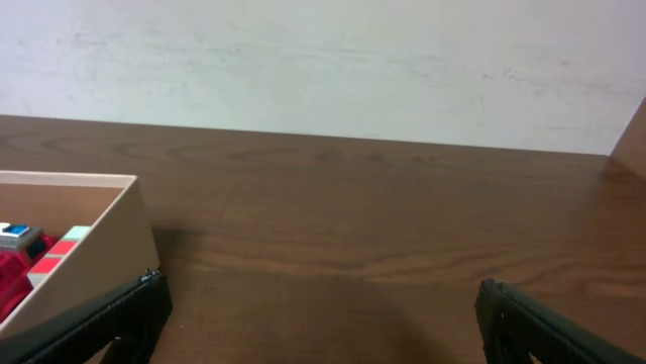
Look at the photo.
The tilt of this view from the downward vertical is 58 degrees.
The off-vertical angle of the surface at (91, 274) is 0 degrees.
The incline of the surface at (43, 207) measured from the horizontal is 88 degrees.
